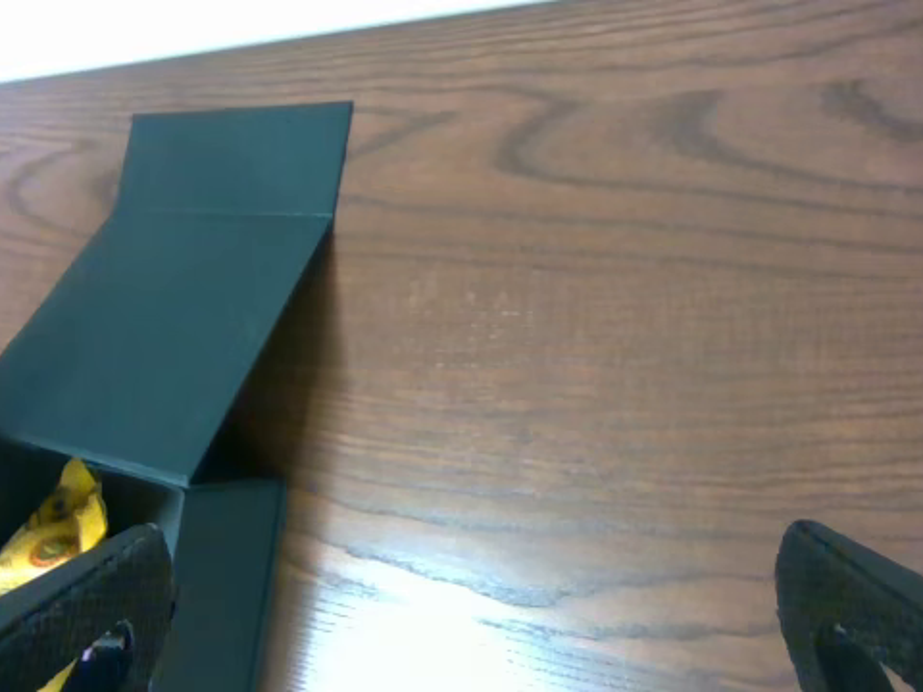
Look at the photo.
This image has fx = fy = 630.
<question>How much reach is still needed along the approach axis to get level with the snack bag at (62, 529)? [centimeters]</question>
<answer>Approx. 24.2 cm.</answer>
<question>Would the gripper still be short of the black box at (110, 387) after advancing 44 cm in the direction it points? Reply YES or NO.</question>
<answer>NO.</answer>
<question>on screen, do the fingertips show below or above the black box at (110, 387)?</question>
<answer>Below.</answer>
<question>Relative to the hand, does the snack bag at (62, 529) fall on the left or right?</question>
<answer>Left.</answer>
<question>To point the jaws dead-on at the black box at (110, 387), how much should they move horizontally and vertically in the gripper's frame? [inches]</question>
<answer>Left 8.2 in and down 4.1 in.</answer>
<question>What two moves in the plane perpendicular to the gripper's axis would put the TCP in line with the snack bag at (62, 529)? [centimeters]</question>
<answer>Left 26.3 cm and down 20.7 cm.</answer>
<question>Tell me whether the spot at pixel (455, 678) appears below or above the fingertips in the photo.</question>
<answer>Below.</answer>
